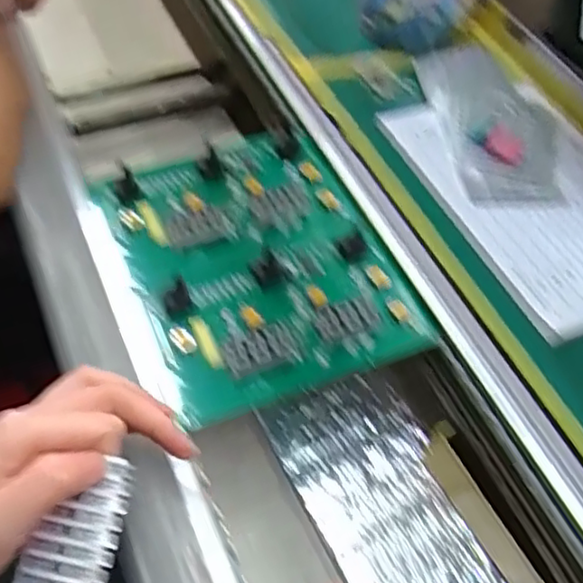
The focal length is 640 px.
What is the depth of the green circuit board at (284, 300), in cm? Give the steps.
Edge pixels: (211, 145), (310, 389)
Physical span ≈ 16.6 cm
Span in pixels = √((310 - 211)² + (389 - 145)²) = 263 px
Distance from the camera = focal length × physical span / span in pixels = 640 × 16.6 / 263 = 40.4 cm
